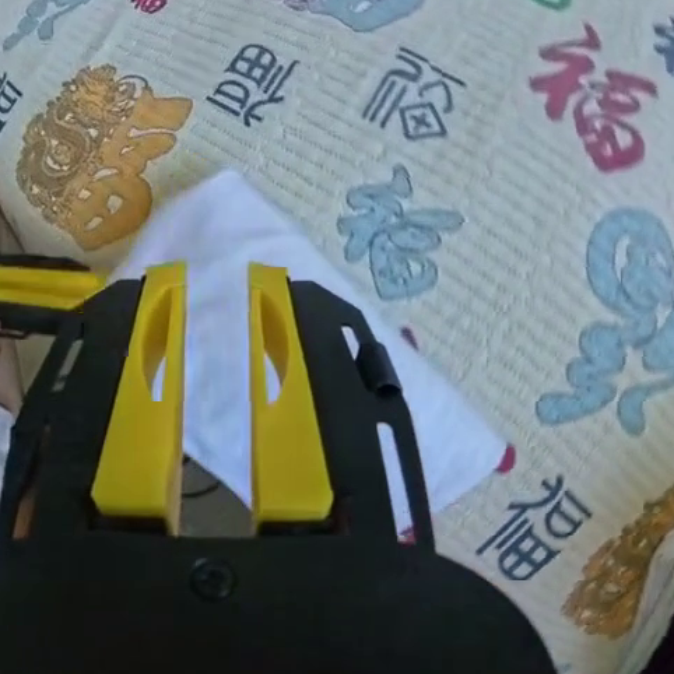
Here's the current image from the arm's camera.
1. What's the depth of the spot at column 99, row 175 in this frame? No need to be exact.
30 centimetres.
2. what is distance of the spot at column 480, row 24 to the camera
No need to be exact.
27 centimetres.
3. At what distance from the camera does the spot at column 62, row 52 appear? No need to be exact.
29 centimetres.
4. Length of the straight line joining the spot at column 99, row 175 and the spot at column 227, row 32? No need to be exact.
18 centimetres.
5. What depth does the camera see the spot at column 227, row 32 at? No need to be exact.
28 centimetres.
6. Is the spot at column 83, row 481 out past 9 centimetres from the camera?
No.
